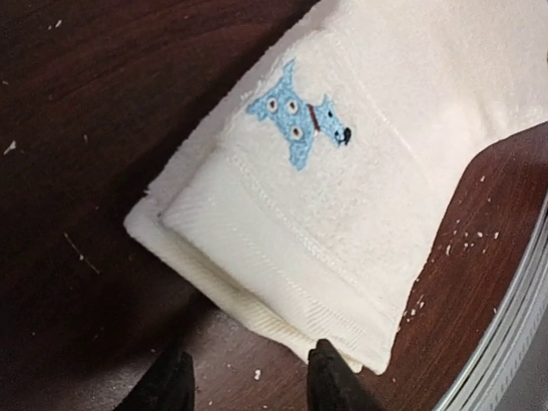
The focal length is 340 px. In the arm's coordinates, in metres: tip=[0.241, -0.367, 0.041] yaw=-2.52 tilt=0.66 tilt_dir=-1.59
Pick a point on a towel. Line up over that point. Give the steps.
Towel: at (297, 208)
Where the gripper would land: (215, 323)
Gap right in the image ≈ 0.025 m
Gap up in the image ≈ 0.045 m
Image right, in the arm's axes = (cos(yaw), sin(yaw)) = (cos(-2.52), sin(-2.52)) = (-0.813, -0.582)
Image up, in the arm's axes = (-sin(yaw), cos(yaw)) = (0.582, -0.813)
Move = gap right · image right + gap up · image up = 0.025 · (-0.813, -0.582) + 0.045 · (0.582, -0.813) = (0.006, -0.051) m
Goal = tip + move = (0.241, -0.367) + (0.006, -0.051) = (0.247, -0.418) m
Length of the move = √(0.006² + (-0.051)²) = 0.051 m
Lined up already (within 0.02 m)? 0.051 ≥ 0.02, so no
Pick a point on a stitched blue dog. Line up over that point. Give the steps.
Stitched blue dog: at (297, 119)
Where the gripper would land: (215, 323)
Gap right in the image ≈ 0.025 m
Gap up in the image ≈ 0.077 m
Image right, in the arm's axes = (cos(yaw), sin(yaw)) = (cos(-2.52), sin(-2.52)) = (-0.813, -0.582)
Image up, in the arm's axes = (-sin(yaw), cos(yaw)) = (0.582, -0.813)
Move = gap right · image right + gap up · image up = 0.025 · (-0.813, -0.582) + 0.077 · (0.582, -0.813) = (0.024, -0.077) m
Goal = tip + move = (0.241, -0.367) + (0.024, -0.077) = (0.265, -0.444) m
Length of the move = √(0.024² + (-0.077)²) = 0.081 m
Lined up already (within 0.02 m)? 0.081 ≥ 0.02, so no
